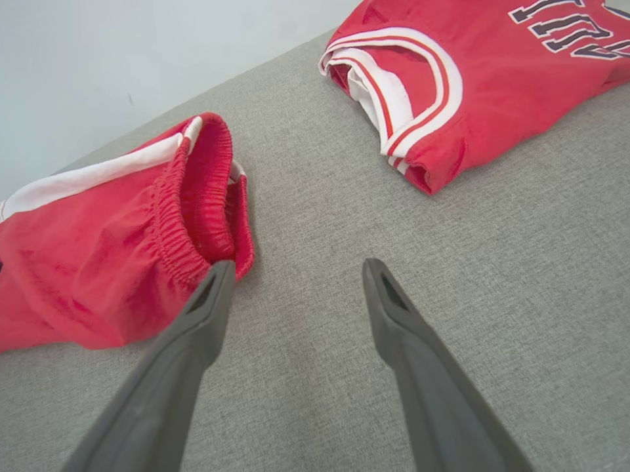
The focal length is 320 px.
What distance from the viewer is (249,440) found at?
0.14m

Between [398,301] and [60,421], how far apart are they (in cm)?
20.8

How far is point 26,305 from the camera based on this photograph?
203 millimetres

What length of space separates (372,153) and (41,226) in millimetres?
229

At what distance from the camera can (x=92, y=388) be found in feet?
0.58

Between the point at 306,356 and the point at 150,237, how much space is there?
10.2cm

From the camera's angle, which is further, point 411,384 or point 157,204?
point 157,204

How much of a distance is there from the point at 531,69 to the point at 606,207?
94 millimetres

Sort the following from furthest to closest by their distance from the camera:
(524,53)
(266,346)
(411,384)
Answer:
(524,53)
(266,346)
(411,384)

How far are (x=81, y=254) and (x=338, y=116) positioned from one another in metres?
0.20

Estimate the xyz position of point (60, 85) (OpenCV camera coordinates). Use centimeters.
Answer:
(-40.5, -24.1, 51.2)

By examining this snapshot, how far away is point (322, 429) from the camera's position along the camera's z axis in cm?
13.8

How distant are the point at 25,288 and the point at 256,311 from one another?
15.0cm

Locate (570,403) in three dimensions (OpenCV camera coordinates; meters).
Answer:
(0.099, 0.065, 0.118)

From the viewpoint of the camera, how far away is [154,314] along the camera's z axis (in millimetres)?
174

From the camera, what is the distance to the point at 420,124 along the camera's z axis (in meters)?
0.18

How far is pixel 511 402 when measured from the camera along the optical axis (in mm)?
124

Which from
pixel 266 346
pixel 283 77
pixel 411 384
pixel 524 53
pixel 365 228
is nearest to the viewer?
pixel 411 384

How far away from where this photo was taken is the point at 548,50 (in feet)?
0.69

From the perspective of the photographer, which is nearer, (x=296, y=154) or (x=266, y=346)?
(x=266, y=346)

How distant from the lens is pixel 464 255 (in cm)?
16.4

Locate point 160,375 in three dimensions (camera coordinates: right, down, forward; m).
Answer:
(-0.033, 0.030, 0.066)

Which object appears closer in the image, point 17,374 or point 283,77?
point 17,374
